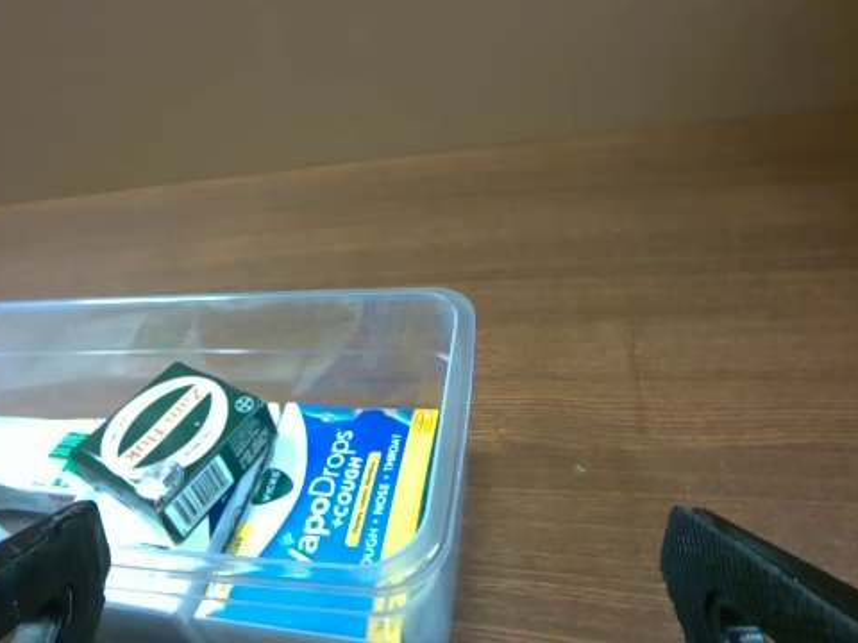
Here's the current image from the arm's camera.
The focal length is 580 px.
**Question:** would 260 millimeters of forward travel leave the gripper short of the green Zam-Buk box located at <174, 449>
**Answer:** No.

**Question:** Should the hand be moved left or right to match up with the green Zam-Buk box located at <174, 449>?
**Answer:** Compared with the jaws, the green Zam-Buk box located at <174, 449> is off to the left.

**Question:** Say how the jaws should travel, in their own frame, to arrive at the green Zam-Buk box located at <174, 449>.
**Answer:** The TCP reaches the green Zam-Buk box located at <174, 449> after a tool-frame translation of 96 millimeters left, 79 millimeters down and 125 millimeters forward.

